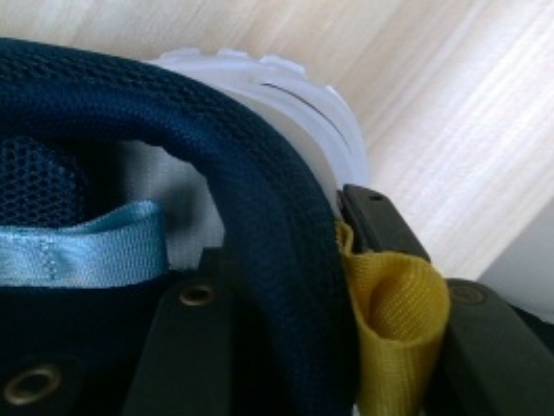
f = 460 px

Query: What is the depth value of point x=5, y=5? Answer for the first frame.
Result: Point x=5, y=5 sits about 0.148 metres away.
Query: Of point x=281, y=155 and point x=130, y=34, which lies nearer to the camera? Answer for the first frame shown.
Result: Point x=281, y=155, by the look of it.
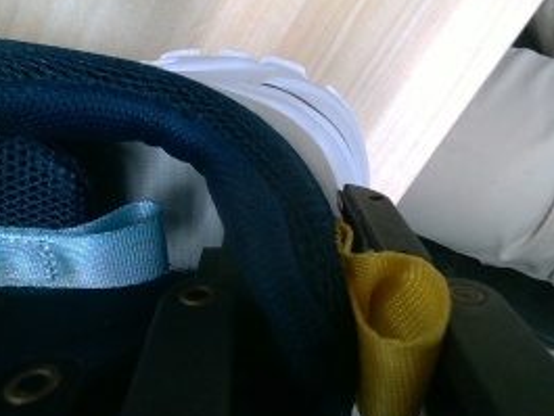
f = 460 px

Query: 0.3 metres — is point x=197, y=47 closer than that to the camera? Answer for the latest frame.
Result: Yes.
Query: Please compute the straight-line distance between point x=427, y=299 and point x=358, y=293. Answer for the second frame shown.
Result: Close to 0.011 metres.
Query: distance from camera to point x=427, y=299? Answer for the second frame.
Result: Roughly 0.072 metres from the viewpoint.
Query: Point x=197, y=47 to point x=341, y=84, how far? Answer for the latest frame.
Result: ~0.078 metres
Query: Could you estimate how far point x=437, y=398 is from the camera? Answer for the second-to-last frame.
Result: About 0.069 metres.
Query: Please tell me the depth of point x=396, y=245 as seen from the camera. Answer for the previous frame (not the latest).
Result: The camera is 0.082 metres from point x=396, y=245.
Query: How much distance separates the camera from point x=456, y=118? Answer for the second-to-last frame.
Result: 0.184 metres.
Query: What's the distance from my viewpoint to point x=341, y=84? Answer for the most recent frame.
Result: Its depth is about 0.241 metres.
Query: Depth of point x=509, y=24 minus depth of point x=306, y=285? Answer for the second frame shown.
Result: Point x=509, y=24 sits 0.172 metres further back.
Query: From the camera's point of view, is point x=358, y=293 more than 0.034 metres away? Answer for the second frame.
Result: Yes.
